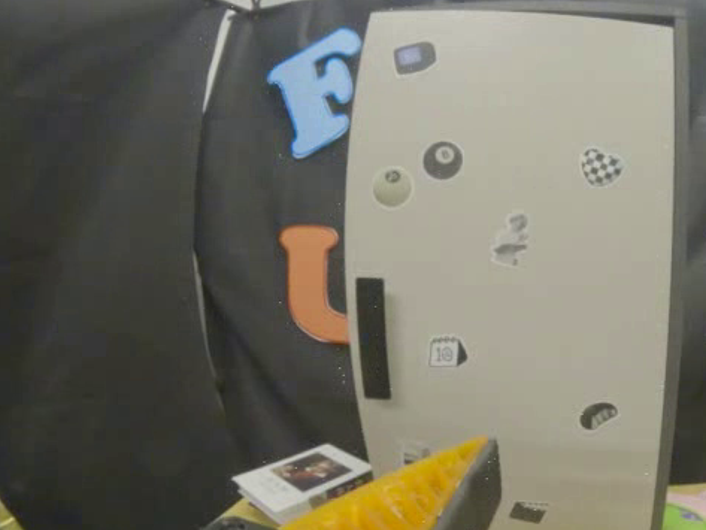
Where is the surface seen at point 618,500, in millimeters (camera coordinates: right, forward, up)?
(278, 453, -328)

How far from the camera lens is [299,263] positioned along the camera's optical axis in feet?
4.118

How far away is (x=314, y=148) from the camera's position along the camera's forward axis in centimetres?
123.0

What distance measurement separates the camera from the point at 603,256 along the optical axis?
17.59 inches

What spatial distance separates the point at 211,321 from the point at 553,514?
1.079 meters

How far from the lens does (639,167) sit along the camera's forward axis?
0.429m

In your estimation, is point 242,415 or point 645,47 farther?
point 242,415

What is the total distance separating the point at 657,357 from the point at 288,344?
98.1 cm

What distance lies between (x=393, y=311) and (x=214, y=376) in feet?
3.158

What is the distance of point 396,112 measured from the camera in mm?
512

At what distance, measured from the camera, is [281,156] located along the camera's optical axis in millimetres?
1275

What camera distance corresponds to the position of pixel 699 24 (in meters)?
0.835

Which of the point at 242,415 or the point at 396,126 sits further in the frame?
the point at 242,415

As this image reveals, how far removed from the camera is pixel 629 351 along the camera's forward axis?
0.441 meters

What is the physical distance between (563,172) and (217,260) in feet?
3.466

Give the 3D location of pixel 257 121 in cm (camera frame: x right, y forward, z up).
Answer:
(-30.2, 131.2, 43.3)

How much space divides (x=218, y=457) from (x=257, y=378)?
0.288m

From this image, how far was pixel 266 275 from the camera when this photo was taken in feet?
4.210

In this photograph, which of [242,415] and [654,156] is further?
[242,415]

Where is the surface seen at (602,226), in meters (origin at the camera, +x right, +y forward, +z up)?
(0.249, 0.446, 0.047)

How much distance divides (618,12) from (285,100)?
980mm
